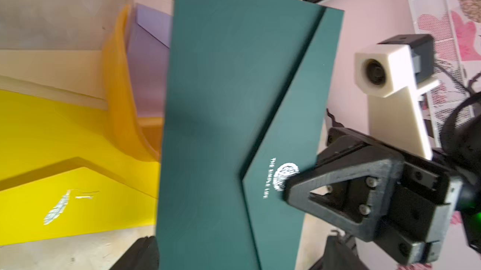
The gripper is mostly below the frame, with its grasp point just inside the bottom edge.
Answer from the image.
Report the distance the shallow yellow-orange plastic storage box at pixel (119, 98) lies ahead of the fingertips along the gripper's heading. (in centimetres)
I'd say 14.6cm.
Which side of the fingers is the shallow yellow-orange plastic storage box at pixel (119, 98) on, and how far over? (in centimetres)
Maybe 10.5cm to the left.
